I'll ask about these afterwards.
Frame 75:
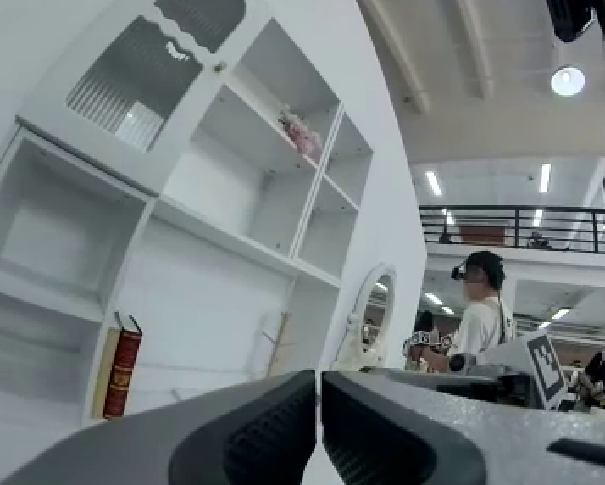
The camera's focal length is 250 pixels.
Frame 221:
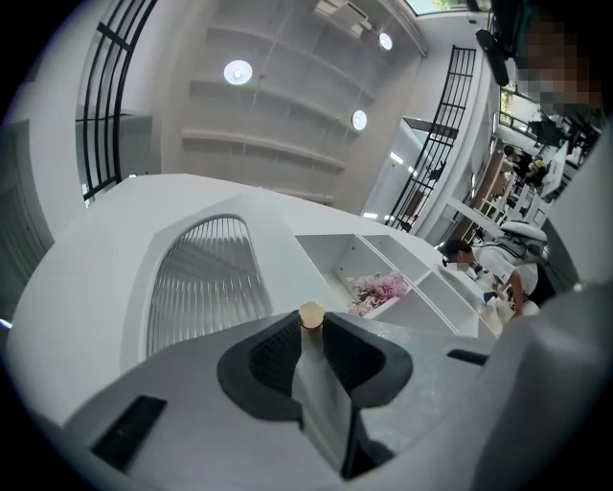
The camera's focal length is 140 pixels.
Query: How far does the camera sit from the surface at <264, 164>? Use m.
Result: 3.98
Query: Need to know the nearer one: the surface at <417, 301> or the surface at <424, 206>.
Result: surface at <417, 301>
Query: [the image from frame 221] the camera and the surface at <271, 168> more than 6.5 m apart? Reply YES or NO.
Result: NO
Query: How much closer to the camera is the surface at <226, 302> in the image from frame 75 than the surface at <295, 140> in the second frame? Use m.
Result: 3.04
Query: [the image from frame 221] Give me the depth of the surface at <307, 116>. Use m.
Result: 3.48
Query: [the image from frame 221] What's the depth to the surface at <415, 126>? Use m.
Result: 3.58
